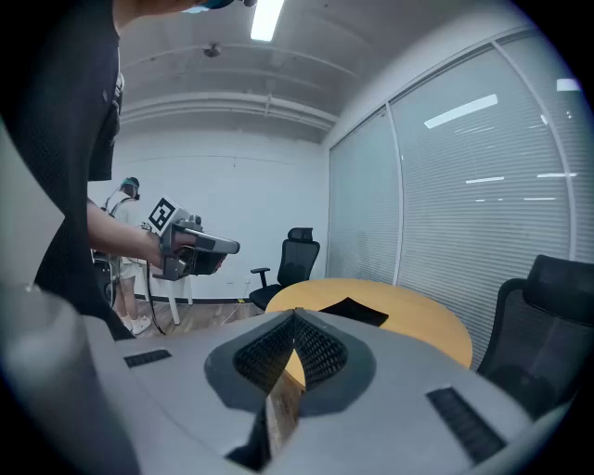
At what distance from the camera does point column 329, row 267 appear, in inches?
Its depth is about 74.0 in.

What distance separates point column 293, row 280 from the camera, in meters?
Approximately 1.469 m.

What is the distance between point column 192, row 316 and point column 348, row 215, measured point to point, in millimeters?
Around 2128 mm, point to point.

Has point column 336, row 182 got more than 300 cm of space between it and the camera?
No.

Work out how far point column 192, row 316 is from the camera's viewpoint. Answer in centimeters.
I'd estimate 125.6 cm.

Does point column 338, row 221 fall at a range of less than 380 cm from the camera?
Yes.

